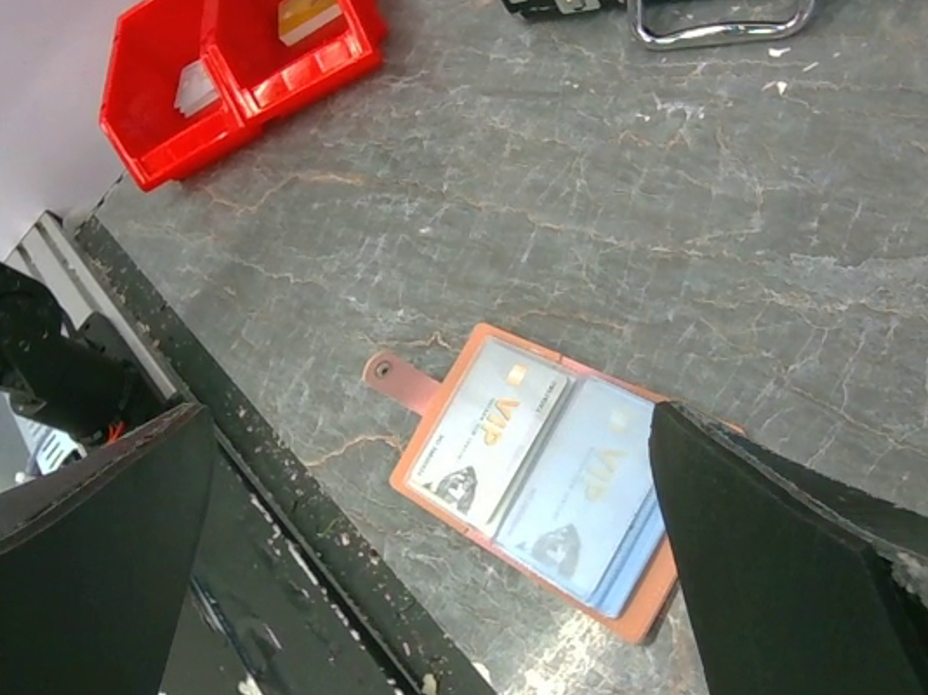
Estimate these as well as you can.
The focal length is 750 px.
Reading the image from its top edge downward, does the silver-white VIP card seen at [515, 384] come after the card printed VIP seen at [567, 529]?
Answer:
no
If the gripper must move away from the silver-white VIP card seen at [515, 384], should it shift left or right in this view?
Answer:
left
